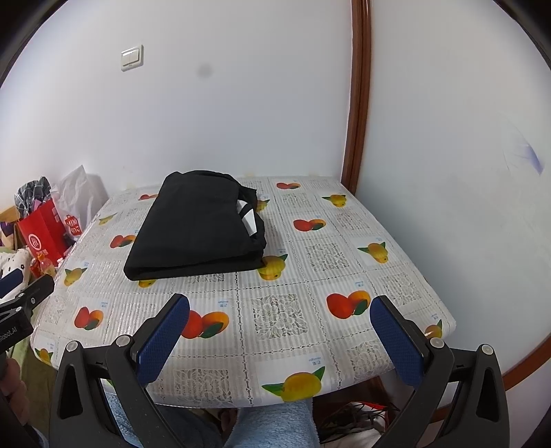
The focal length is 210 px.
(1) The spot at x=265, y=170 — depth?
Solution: 749 mm
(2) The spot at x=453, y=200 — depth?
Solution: 357 mm
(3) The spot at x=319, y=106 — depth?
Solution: 640 mm
